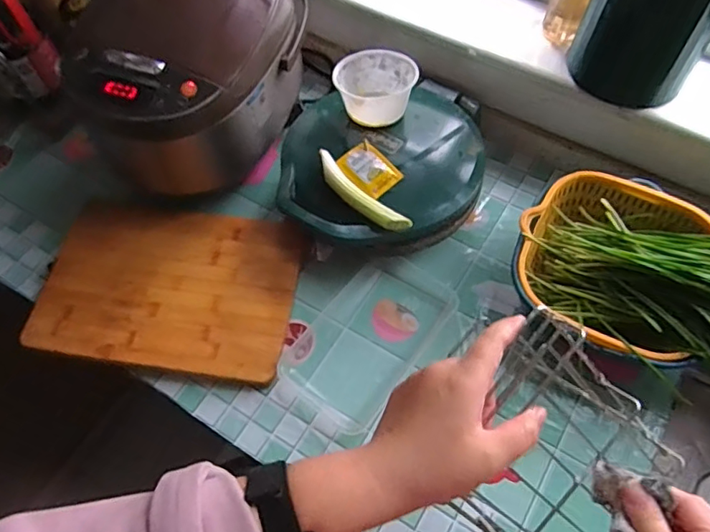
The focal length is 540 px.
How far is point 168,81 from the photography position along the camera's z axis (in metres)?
0.656

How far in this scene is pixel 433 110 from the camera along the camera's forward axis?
791 mm

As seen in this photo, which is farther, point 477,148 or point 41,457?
point 41,457

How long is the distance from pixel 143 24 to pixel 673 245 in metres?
0.764

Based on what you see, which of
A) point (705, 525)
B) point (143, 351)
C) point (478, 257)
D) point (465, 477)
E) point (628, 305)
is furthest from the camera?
point (478, 257)

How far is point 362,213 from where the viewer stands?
2.282 ft

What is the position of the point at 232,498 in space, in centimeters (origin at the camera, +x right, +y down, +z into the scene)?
(-7.0, 13.4, 31.2)

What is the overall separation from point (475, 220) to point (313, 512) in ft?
1.901

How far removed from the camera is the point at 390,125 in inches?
30.24

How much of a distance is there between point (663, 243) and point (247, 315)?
0.522 metres

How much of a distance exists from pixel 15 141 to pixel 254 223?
18.33 inches

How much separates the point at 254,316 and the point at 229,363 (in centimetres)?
7.0

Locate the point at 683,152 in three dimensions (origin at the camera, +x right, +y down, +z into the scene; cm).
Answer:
(44.8, -15.5, 73.9)

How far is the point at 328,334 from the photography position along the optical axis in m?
0.732

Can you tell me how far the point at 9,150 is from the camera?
3.022ft

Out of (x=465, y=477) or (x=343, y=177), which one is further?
(x=343, y=177)

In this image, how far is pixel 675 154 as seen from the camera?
747 millimetres

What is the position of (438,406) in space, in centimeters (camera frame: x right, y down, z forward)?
(5.1, 8.6, 33.2)

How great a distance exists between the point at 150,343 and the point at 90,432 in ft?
1.485

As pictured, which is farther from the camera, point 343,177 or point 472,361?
point 343,177

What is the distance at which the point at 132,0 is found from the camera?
0.777 m

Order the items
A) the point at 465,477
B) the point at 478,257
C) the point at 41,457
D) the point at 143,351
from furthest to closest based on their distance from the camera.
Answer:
the point at 41,457 → the point at 478,257 → the point at 143,351 → the point at 465,477

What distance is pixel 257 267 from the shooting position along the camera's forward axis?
764mm
